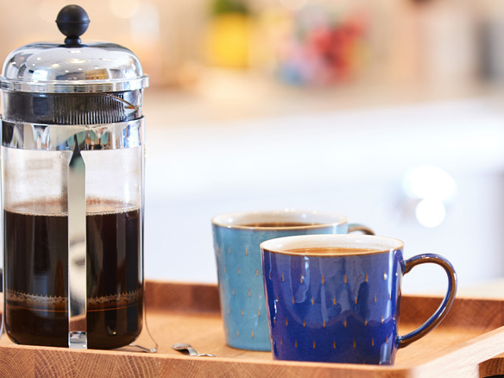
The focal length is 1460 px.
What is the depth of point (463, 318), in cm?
113.4
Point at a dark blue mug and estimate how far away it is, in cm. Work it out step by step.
Pixel: (342, 297)
Endpoints: (266, 295), (454, 299)
Size in the image = √((454 - 266)² + (299 - 295)²) = 188 px
Physical size ≈ 12.3 cm
Distance = focal length · physical size / size in the image = 1460 · 12.3 / 188 = 95.5 cm
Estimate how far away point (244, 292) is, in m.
1.09
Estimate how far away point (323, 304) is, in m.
0.95
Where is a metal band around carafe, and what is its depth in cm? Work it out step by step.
Pixel: (67, 136)
Endpoints: (0, 135), (141, 135)
Size in the image = 141 - 0 = 141 px
Physical size ≈ 9.9 cm
Distance = focal length · physical size / size in the image = 1460 · 9.9 / 141 = 102.5 cm
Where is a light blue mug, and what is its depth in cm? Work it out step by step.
Pixel: (249, 267)
Endpoints: (227, 343), (291, 210)
Size in the image = √((291 - 227)² + (343 - 210)²) = 148 px
Physical size ≈ 11.0 cm
Distance = focal length · physical size / size in the image = 1460 · 11.0 / 148 = 108.5 cm
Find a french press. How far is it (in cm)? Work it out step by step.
Pixel: (63, 192)
Endpoints: (63, 344), (68, 5)
Size in the image = √((68 - 63)² + (344 - 5)²) = 339 px
Physical size ≈ 23.8 cm
Distance = focal length · physical size / size in the image = 1460 · 23.8 / 339 = 102.5 cm
